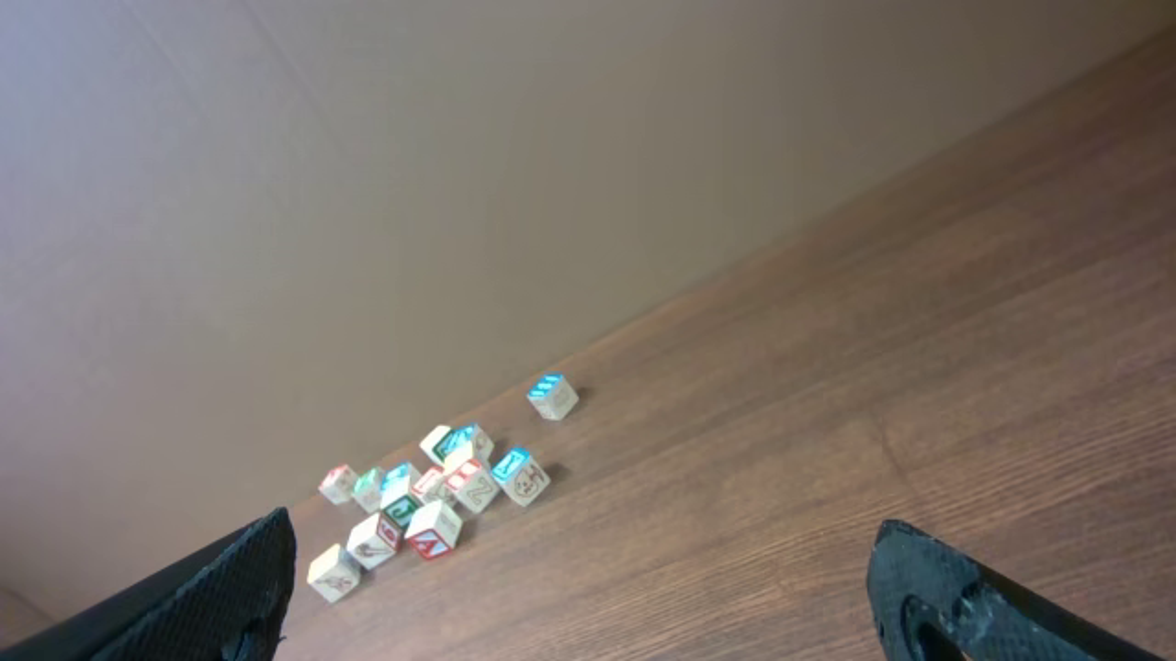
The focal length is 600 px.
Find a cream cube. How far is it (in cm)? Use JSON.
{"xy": [434, 529], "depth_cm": 46.5}
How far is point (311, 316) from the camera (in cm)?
64.9
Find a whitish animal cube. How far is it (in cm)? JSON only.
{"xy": [554, 397], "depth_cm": 54.6}
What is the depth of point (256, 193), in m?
0.59
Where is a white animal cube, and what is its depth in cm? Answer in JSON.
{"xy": [333, 577], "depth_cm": 50.6}
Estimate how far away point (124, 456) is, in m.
0.74
